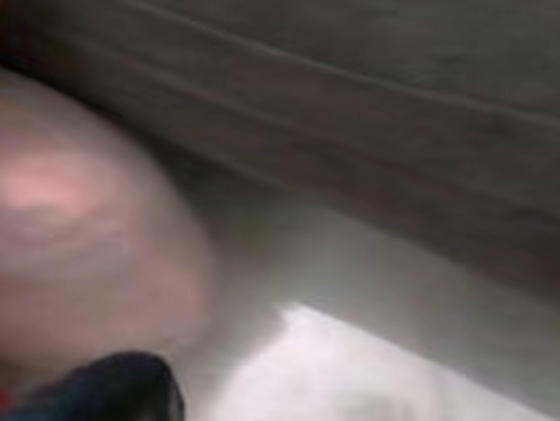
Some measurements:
> Guess how far the spot at pixel (312, 366) is from the lens. I need it in meters. Leave out the unit.
0.650
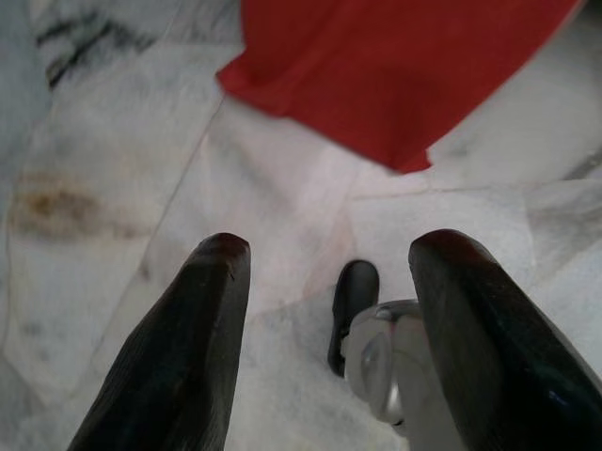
> Guess how far the spot at pixel (189, 16) is from the lens. I need it in meters. Leave out the unit.
0.654
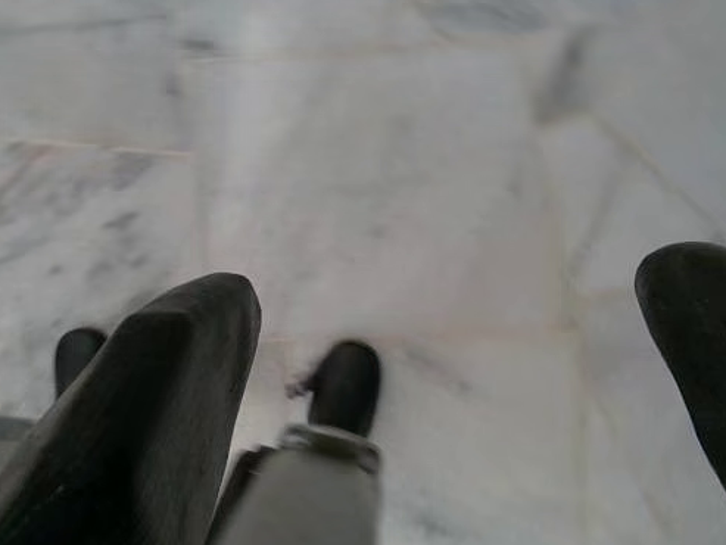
> Guess how far the spot at pixel (544, 268) is from the lens. I need it in meters. Leave out the unit.
0.649
